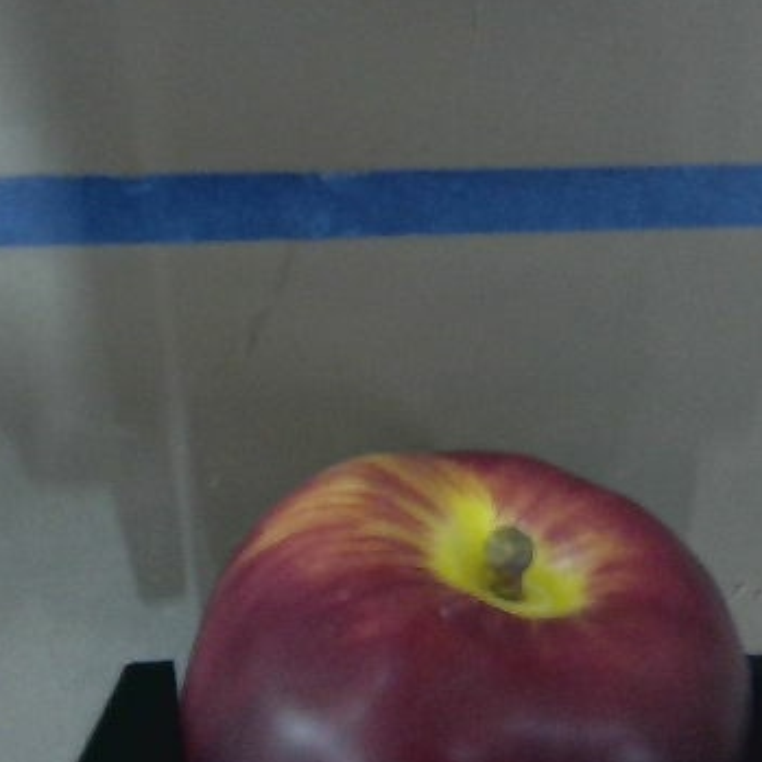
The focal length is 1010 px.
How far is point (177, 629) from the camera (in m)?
0.162
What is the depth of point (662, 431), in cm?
16.7
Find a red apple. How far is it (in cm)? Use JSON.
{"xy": [459, 649], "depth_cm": 11.0}
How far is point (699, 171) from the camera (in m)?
0.152
